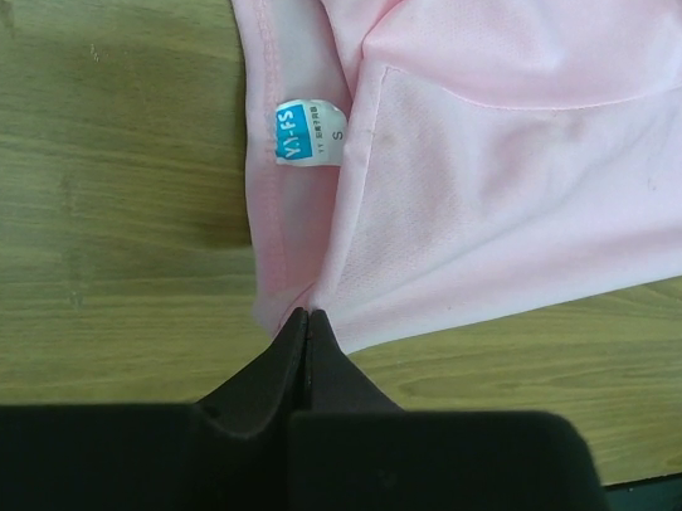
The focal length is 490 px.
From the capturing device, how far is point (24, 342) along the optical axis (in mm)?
187

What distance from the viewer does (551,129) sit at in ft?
0.713

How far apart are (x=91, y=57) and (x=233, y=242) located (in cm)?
8.4

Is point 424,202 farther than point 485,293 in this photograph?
No

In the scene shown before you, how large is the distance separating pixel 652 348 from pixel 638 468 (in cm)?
13.6

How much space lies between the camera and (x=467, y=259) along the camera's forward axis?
23.0cm

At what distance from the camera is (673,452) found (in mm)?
435

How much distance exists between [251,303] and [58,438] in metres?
0.188

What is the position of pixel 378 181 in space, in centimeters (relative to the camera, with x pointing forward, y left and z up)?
(18.0, -1.3, 2.7)

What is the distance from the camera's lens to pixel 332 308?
6.88 inches

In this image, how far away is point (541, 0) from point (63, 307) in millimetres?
225

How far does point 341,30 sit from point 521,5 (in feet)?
0.244

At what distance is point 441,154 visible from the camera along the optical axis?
0.192 metres

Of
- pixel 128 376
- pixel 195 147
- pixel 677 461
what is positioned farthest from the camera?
pixel 677 461

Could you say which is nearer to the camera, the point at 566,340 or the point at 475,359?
the point at 475,359

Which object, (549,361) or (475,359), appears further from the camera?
(549,361)

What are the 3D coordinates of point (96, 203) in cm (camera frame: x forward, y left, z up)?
(17.8, 9.0, 1.9)

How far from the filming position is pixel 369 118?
7.10 inches

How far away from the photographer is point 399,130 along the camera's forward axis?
0.607 feet

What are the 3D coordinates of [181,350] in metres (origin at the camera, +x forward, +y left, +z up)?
(0.215, 0.070, -0.042)

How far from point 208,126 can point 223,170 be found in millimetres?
18

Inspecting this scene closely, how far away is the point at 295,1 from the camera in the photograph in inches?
6.85

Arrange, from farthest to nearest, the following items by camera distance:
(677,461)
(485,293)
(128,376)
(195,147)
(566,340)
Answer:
(677,461) > (566,340) > (485,293) > (128,376) > (195,147)
